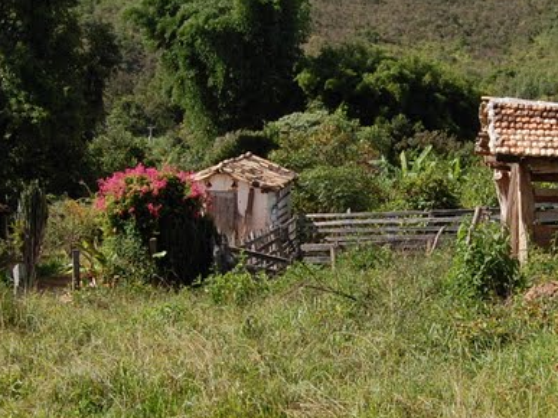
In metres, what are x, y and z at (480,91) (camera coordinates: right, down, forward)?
(9.83, -5.74, 47.77)

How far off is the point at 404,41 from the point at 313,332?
232 feet

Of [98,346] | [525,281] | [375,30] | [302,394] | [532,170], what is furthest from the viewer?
[375,30]

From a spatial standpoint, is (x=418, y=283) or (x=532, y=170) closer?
(x=418, y=283)

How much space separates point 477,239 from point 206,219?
7025 millimetres

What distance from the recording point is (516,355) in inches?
307

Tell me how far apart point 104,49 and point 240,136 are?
8.27m

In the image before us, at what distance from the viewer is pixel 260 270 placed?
17.2 meters

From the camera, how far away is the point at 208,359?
8054 millimetres

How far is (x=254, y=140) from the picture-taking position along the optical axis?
37.1 meters

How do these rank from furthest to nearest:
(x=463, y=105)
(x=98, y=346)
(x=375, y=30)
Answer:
1. (x=375, y=30)
2. (x=463, y=105)
3. (x=98, y=346)

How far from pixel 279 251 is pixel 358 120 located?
21134 millimetres

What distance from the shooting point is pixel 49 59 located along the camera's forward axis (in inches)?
1122

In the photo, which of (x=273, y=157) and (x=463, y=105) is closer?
(x=273, y=157)

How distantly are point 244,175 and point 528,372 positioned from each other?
1837 centimetres

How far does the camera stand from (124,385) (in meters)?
7.63

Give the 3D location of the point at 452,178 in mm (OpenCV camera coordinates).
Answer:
(4969, -896, 28194)

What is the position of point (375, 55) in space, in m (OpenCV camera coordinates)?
(4.40, -6.93, 44.95)

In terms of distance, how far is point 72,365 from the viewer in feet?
26.7

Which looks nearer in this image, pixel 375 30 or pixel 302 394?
pixel 302 394

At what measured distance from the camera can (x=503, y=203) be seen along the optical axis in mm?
18115

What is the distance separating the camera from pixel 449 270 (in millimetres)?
12207

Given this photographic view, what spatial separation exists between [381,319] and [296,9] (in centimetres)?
3503
